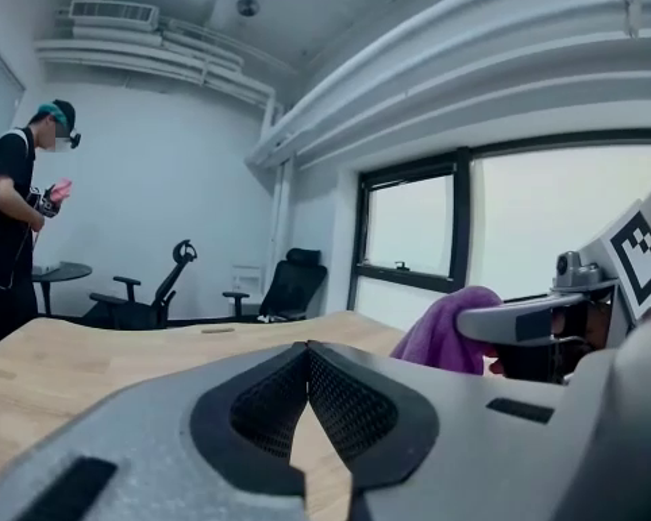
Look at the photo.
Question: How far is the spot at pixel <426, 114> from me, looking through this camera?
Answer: 105 centimeters

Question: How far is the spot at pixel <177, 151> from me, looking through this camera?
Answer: 162 centimeters

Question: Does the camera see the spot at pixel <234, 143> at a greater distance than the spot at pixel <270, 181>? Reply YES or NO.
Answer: NO

